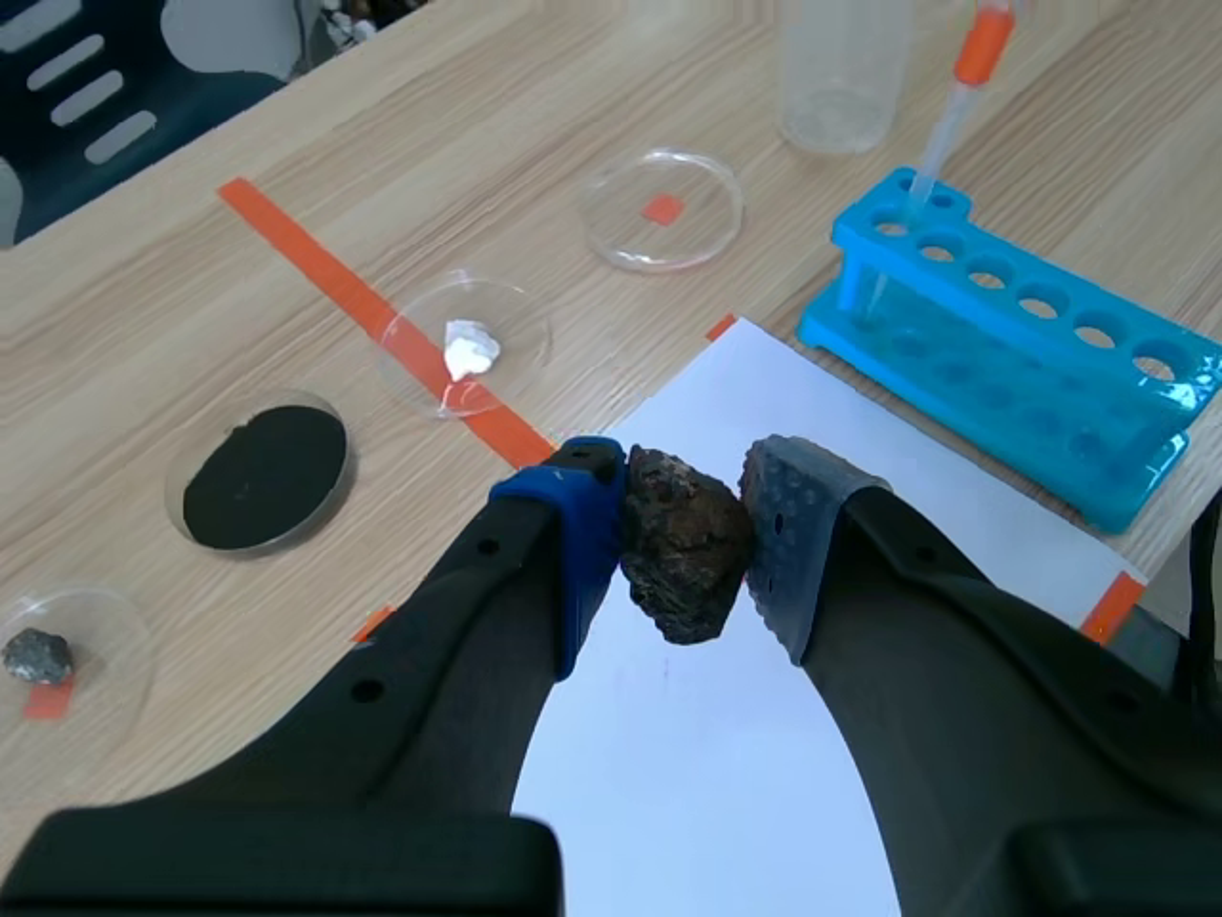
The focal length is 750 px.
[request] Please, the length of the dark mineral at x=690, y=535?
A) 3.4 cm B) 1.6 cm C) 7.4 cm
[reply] A)
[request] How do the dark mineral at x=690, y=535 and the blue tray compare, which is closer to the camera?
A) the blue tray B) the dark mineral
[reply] B)
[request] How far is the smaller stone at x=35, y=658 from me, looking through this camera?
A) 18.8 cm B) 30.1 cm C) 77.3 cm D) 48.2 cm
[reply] B)
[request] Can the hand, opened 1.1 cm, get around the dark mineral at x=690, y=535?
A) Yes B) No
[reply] B)
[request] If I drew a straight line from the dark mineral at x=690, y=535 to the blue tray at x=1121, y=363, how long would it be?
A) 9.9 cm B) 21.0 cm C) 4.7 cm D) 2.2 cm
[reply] B)
